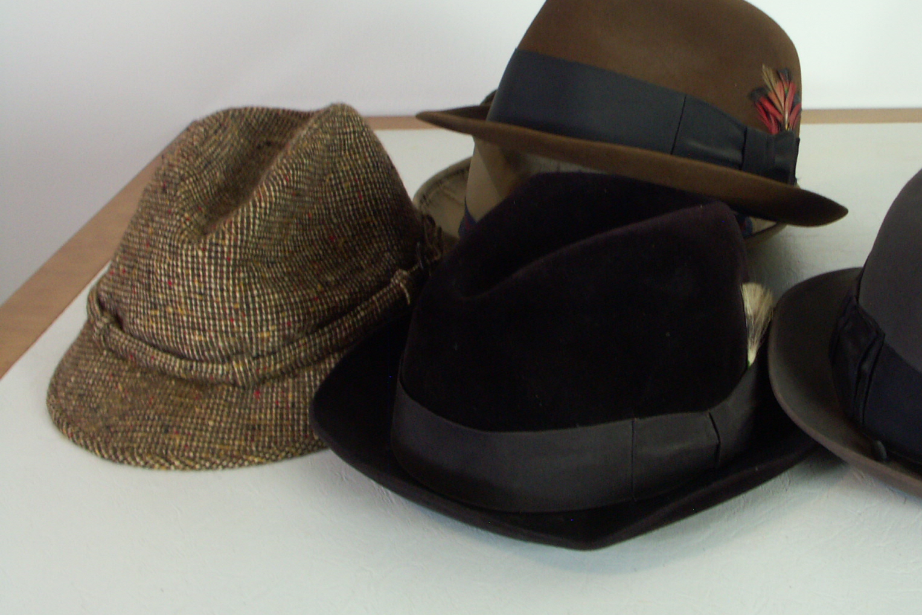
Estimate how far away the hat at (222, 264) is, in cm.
76.5
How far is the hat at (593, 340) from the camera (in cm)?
67.9
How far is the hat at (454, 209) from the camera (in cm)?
93.6
